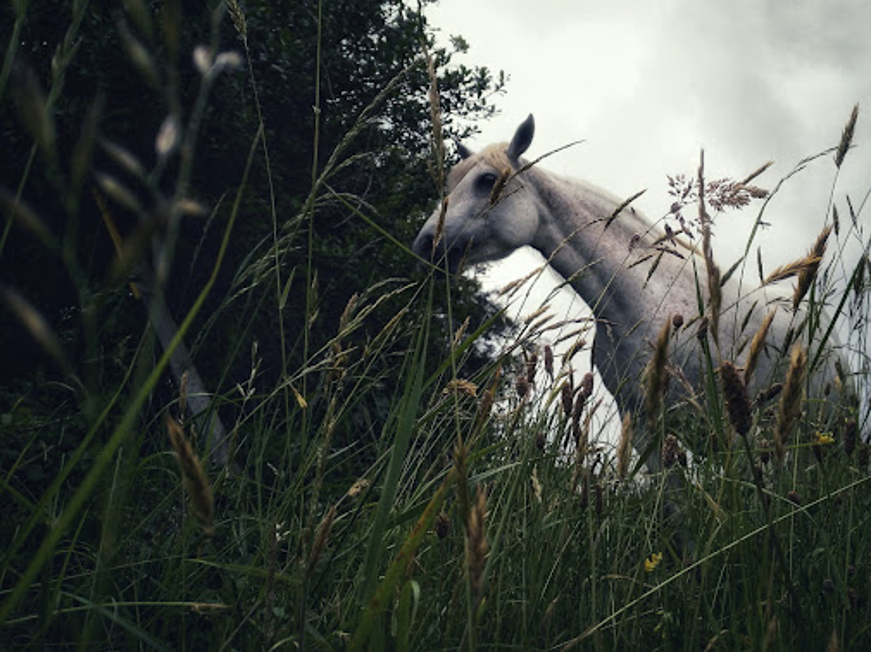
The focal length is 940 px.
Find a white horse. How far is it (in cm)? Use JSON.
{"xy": [601, 268], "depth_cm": 335.9}
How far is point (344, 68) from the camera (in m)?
4.302
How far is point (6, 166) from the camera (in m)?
3.423
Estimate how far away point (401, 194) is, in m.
4.305
